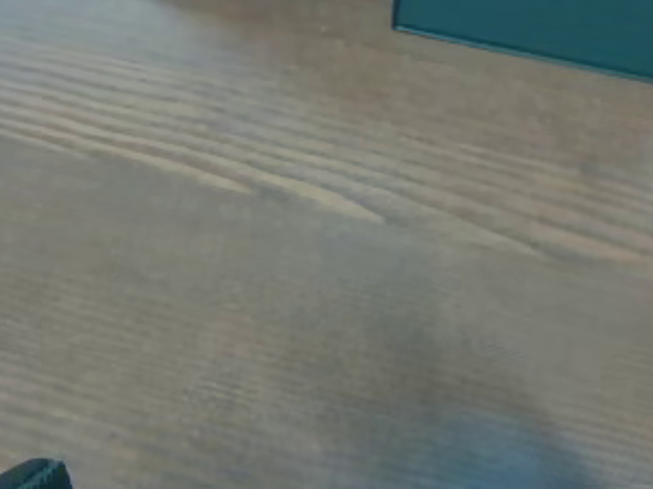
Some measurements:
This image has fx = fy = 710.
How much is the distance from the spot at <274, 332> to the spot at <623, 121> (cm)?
24.4 cm
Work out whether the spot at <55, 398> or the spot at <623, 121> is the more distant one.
The spot at <623, 121>
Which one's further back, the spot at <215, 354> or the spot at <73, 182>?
The spot at <73, 182>
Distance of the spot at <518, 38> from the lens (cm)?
42.4 cm
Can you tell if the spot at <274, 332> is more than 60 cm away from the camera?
Nope
